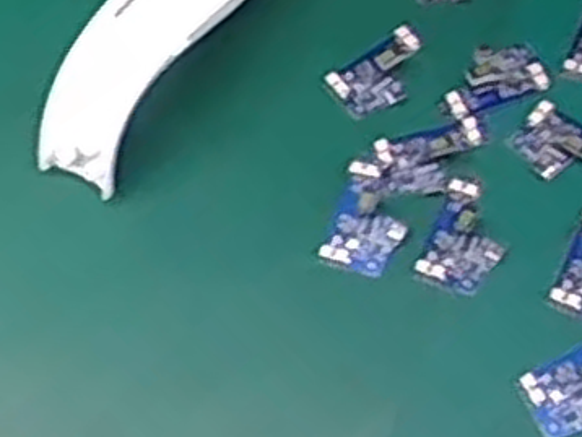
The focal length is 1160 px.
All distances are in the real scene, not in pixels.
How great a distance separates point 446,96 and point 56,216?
8.05 inches

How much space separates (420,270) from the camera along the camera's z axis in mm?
544

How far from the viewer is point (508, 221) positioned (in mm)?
548

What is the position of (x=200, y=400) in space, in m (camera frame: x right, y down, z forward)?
(-0.039, 0.080, 0.533)

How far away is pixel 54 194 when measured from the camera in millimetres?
606

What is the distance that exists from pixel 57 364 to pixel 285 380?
105 mm

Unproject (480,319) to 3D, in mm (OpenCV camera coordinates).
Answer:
(86, 46, 529)

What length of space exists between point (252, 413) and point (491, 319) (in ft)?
0.38

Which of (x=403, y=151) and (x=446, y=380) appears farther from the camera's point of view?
(x=403, y=151)

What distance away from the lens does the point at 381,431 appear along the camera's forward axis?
1.674 feet

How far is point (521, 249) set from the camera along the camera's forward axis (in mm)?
542

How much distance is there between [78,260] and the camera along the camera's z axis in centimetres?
57.4

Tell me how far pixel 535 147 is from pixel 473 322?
0.324 ft

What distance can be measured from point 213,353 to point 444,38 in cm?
20.7

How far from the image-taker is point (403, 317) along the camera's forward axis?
53.5 cm

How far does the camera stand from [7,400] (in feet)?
1.79

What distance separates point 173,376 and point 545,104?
22.3cm

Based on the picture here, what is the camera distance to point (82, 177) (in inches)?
23.52

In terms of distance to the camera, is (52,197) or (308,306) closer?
(308,306)

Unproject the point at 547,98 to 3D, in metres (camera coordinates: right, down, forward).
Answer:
(0.129, -0.061, 0.578)
